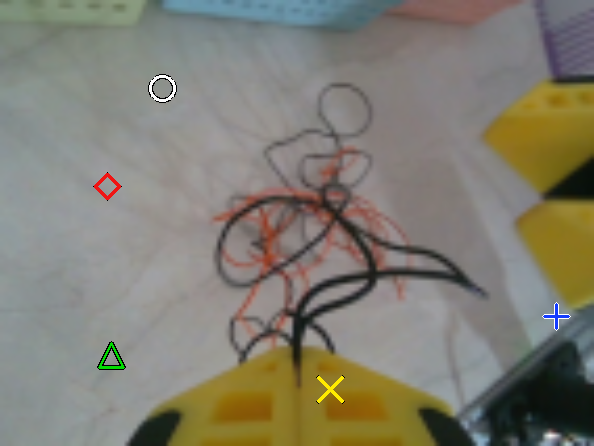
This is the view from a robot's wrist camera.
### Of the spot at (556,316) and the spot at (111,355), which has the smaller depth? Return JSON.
{"result": "spot at (111,355)"}

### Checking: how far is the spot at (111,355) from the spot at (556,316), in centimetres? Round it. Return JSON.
{"result_cm": 54}

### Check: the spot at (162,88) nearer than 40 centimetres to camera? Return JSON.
{"result": true}

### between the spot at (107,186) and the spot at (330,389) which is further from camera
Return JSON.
{"result": "spot at (107,186)"}

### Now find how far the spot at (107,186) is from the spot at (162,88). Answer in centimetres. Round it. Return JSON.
{"result_cm": 8}

